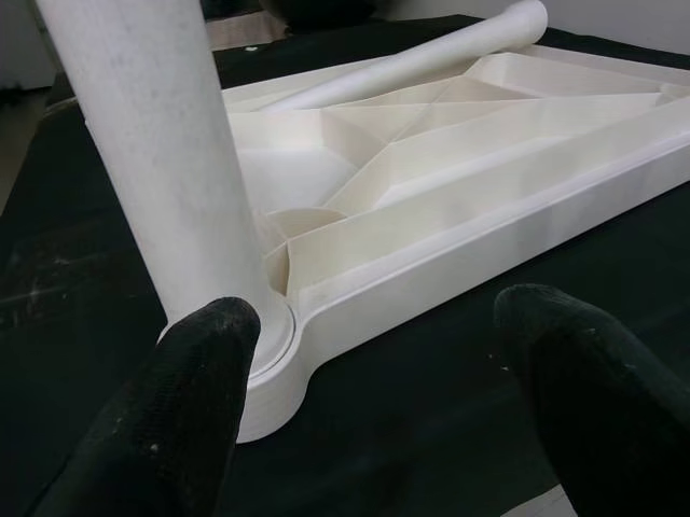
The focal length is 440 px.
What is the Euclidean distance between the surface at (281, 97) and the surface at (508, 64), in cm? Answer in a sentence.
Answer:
As the crow flies, the surface at (281, 97) to the surface at (508, 64) is 25.5 cm.
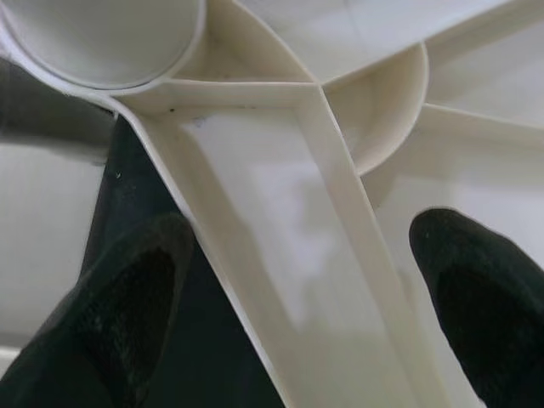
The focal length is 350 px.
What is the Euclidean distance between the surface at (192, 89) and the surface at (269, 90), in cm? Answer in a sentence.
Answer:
As the crow flies, the surface at (192, 89) to the surface at (269, 90) is 3.5 cm.
